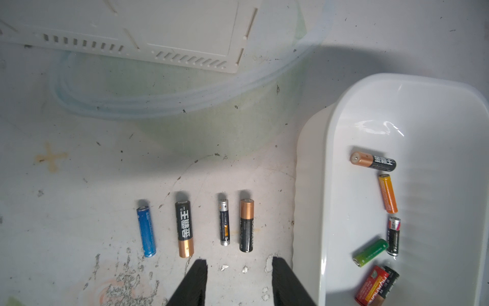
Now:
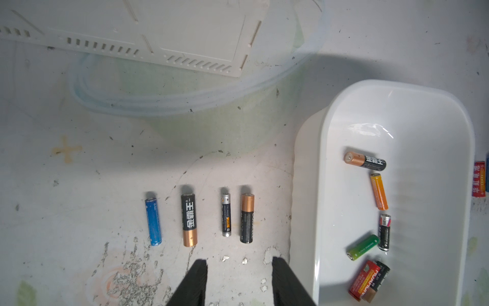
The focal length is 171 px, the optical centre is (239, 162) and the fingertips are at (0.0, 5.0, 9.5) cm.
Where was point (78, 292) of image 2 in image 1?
out of view
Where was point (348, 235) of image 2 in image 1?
[354, 239]
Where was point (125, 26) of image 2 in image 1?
[104, 19]
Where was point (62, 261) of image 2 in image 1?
[51, 275]
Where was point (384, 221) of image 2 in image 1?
[393, 225]
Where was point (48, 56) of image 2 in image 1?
[25, 56]
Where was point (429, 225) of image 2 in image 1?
[443, 230]
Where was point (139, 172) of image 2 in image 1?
[130, 179]
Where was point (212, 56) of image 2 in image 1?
[205, 51]
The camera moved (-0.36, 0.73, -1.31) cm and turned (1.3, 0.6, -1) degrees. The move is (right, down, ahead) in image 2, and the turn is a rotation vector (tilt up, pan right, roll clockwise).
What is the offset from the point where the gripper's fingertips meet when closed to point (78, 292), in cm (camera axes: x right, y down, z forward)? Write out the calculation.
Same point in image 1: out of view, so can't triangulate
Estimated depth ≈ 16.7 cm
Right of the camera ≈ -15.8 cm
Down from the camera ≈ 11.9 cm
From the fingertips = (right, down, depth) − fingertips = (-15.8, 11.9, 16.7) − (0.0, 5.0, 9.5) = (-15.8, 6.9, 7.2) cm
Would closing now pinch that exact spot? no
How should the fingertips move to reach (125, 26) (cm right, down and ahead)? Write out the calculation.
Same point in image 1: (104, 19)
Lens distortion: small
With the camera's turn undone = (104, 19) rotated by (-1.3, -0.6, 1) degrees = (106, 22)
Disparity in x = 106 − 125 = -19 px
Pixels from centre = 106 − 239 = -133 px
Depth = (focal length × move right − pixels from centre × move ahead) ÷ disparity = (171 × (-0.36) − (-133) × (-1.31)) ÷ (-19) = (-61.56 − 174.23) ÷ (-19) = -235.79 ÷ (-19) = 12.4 cm
Right of the camera ≈ -8.2 cm
Down from the camera ≈ -9.2 cm
From the fingertips = (right, down, depth) − fingertips = (-8.2, -9.2, 12.4) − (0.0, 5.0, 9.5) = (-8.2, -14.2, 2.9) cm
Would closing now pinch that exact spot? no
